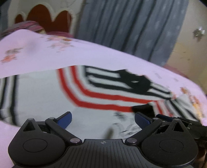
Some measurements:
Measured from the camera, the black collar seen at (135,81) is 33.3 centimetres away.
The distance between the lens and the small white sweater seen at (38,98) is 17.6 centimetres.
The spot at pixel (110,88) and the spot at pixel (105,23) are 133.3 centimetres apart.
The pink floral sheet seen at (38,51) is at a depth of 28.2 centimetres.
